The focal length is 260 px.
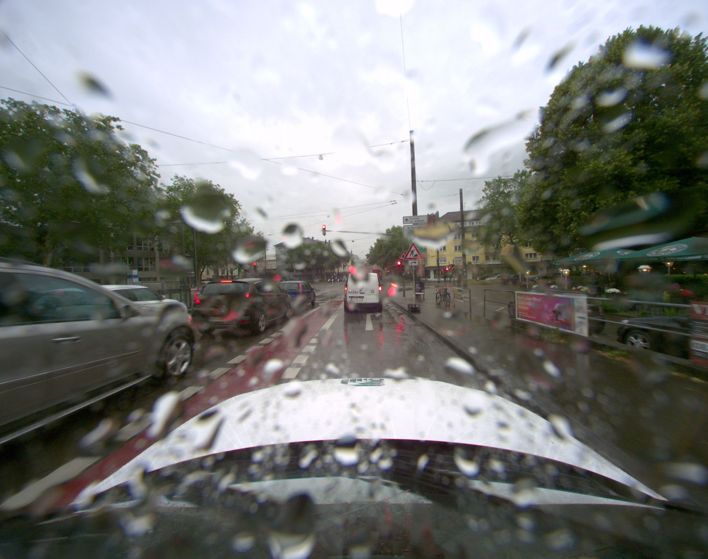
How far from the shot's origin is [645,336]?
5925 millimetres

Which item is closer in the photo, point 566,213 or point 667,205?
point 667,205

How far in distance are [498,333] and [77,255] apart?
50.9 metres

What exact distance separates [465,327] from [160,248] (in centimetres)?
6087

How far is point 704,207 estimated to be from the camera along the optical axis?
54.5 feet

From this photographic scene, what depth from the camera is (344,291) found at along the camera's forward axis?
11.6 metres

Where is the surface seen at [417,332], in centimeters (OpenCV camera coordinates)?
(168, 153, 758)

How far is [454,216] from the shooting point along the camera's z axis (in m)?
18.2

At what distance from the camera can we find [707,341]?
3.49m

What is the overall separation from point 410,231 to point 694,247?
1315cm

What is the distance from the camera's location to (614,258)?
535 inches

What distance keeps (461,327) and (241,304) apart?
19.7 ft

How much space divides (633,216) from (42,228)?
5469 centimetres

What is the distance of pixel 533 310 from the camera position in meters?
7.00

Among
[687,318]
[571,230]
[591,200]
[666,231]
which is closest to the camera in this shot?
[687,318]

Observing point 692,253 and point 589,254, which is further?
point 589,254

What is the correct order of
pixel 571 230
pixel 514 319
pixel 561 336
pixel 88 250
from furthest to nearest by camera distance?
pixel 88 250 → pixel 571 230 → pixel 514 319 → pixel 561 336

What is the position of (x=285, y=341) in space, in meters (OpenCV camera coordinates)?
(-1.85, 1.58, 6.65)

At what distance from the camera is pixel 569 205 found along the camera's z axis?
723 inches

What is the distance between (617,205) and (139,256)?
225ft

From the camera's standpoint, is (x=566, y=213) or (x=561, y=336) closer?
(x=561, y=336)

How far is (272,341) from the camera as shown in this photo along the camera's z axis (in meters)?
6.62

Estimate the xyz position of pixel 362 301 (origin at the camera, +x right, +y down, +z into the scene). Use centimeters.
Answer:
(17, 100, 1148)
